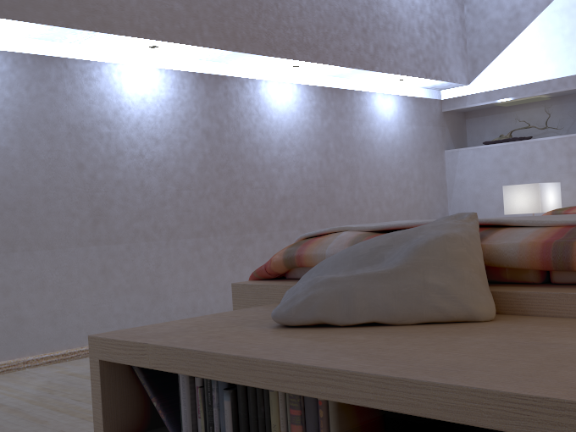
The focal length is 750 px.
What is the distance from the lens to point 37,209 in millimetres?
3104

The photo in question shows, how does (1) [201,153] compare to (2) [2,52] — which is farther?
(1) [201,153]

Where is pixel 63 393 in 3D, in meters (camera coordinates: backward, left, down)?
(-2.53, 0.77, 0.61)

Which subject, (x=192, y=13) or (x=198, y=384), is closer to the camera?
(x=198, y=384)

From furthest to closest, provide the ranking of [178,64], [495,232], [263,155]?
[263,155], [178,64], [495,232]

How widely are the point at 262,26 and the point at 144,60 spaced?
643 millimetres

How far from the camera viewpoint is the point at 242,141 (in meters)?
3.96

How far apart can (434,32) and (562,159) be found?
1129 mm

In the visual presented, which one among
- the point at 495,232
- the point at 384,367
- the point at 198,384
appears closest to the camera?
the point at 384,367

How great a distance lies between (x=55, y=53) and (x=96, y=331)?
1222 mm

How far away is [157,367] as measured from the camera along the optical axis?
1.56 metres

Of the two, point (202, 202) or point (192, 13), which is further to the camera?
point (202, 202)

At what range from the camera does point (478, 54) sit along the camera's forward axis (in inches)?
201

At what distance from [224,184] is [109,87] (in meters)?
0.79

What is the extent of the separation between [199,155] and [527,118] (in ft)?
8.40

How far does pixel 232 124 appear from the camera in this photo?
391 centimetres

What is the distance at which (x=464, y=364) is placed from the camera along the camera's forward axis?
1.19 metres

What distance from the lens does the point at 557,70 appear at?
15.5ft

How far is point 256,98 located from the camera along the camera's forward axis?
13.3 ft

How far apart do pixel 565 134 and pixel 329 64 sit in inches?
72.5

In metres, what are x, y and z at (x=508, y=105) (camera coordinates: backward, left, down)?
(-5.18, -1.49, -0.75)

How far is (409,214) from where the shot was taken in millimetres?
4984

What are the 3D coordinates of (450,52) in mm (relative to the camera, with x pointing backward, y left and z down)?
(-5011, -1064, -1073)
